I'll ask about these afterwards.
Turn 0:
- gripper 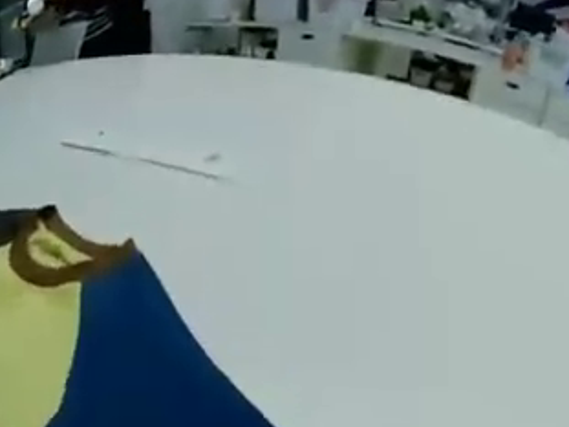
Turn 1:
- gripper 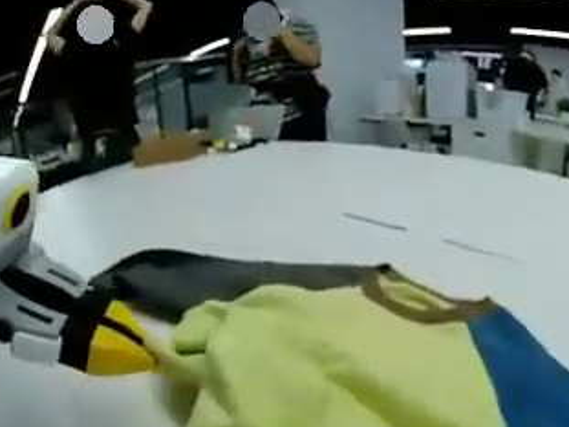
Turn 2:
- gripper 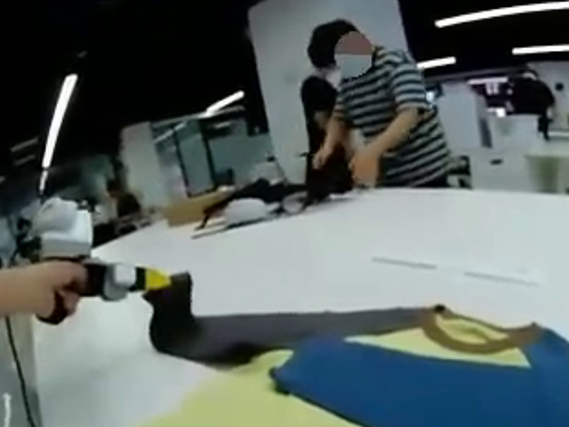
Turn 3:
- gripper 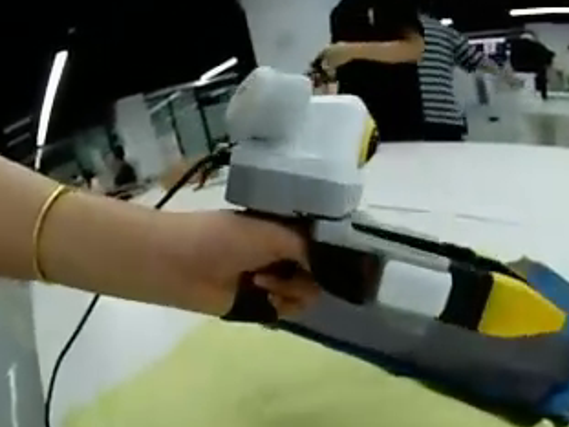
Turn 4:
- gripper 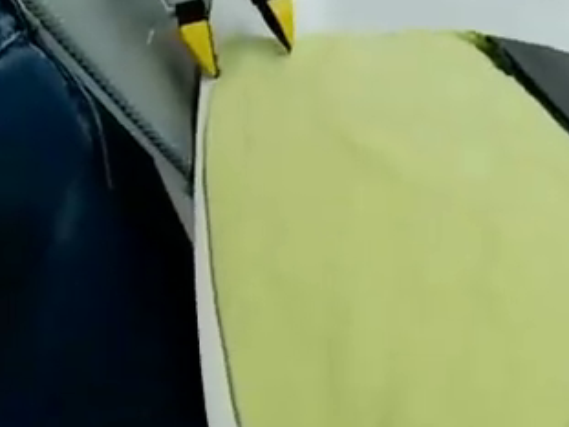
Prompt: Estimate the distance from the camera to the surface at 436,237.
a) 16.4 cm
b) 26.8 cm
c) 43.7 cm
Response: a)

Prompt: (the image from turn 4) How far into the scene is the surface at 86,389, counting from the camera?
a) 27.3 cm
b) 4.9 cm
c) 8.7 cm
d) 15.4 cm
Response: d)

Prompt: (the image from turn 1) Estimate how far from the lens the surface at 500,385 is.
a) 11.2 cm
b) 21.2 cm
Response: b)

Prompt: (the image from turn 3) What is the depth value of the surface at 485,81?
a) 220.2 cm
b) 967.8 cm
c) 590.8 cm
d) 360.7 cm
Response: a)

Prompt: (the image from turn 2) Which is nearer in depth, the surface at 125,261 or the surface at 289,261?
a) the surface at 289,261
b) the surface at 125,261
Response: a)

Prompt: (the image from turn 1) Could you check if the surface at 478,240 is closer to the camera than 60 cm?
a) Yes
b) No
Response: a)

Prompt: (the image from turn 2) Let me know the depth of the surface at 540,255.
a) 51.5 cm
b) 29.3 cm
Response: a)

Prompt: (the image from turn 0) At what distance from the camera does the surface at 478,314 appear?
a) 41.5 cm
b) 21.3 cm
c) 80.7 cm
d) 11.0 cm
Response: b)

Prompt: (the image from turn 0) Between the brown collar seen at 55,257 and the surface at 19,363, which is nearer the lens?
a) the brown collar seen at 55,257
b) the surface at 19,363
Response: b)

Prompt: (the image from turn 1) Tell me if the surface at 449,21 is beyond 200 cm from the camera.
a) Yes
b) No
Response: a)

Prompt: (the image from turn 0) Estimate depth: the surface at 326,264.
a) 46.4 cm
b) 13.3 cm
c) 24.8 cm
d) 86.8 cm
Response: c)

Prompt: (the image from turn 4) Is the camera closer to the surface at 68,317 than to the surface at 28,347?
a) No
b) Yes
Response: a)

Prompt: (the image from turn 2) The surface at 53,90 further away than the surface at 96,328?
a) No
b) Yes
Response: b)

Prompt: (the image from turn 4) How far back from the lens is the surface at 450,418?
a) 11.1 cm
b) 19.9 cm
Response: a)

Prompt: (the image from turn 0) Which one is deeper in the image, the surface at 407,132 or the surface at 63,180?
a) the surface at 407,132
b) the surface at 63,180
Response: a)

